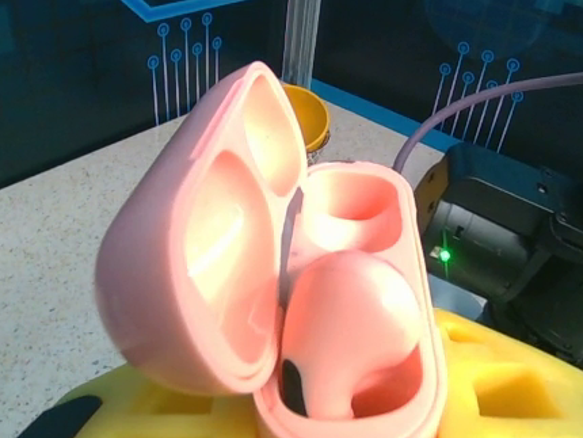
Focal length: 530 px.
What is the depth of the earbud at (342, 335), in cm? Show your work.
Actual size ≈ 1.6 cm
Edges: (283, 327), (414, 346)
Size in the image = √((414 − 283)² + (346 − 327)²) = 132 px
Depth = focal length × actual size ÷ size in the image = 530 × 1.6 ÷ 132 = 6.4 cm
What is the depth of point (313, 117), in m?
0.624
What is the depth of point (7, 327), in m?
0.417
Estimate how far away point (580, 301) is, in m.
0.261
